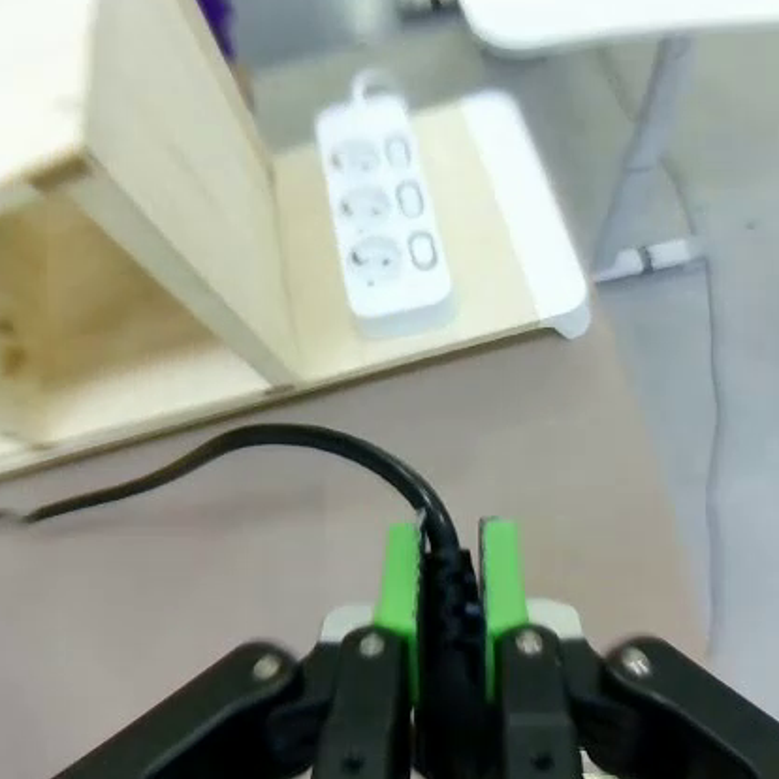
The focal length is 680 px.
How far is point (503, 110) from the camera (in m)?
0.512
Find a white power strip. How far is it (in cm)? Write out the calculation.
Position in the image: (386, 232)
Edges: (331, 217), (428, 193)
Apparent size = sqrt((428 - 331)^2 + (217 - 193)^2) = 100 px
Real size: about 6.8 cm
Depth = focal length * real size / apparent size = 680 * 6.8 / 100 = 46.2 cm
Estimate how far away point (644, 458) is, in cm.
48.0
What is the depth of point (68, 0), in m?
0.203
